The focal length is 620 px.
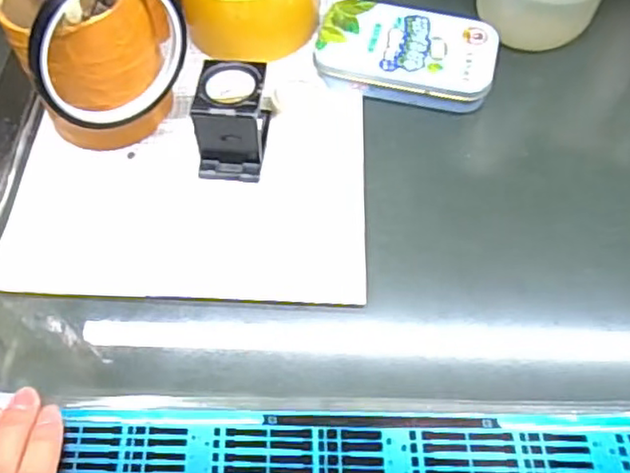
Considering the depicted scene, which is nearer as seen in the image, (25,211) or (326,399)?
(326,399)

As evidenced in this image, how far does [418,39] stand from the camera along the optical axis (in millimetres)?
401

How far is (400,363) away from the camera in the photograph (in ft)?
1.047

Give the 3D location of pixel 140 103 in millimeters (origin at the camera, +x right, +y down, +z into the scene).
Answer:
(-102, -78, 353)

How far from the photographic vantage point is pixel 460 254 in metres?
0.353

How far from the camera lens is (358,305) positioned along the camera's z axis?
13.13 inches

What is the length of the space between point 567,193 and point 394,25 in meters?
0.148

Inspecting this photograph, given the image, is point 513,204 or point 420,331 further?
point 513,204

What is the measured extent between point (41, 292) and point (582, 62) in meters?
0.371

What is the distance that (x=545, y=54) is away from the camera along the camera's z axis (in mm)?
431

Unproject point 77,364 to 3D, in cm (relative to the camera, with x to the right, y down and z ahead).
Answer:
(-12.6, 6.8, 32.2)

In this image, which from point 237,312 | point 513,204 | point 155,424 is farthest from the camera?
point 513,204

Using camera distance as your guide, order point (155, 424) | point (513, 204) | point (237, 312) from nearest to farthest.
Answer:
point (155, 424) → point (237, 312) → point (513, 204)

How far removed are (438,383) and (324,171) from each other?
0.138m

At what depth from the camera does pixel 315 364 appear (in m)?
0.318

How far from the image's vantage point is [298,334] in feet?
1.068

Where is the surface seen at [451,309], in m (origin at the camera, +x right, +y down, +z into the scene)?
(0.070, 0.037, 0.335)

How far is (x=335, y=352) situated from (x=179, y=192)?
0.437 feet

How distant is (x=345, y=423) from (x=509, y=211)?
6.03 inches

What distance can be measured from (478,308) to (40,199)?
261mm

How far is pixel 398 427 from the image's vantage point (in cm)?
30.2

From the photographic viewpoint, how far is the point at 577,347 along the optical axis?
12.81 inches

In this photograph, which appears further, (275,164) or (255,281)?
(275,164)
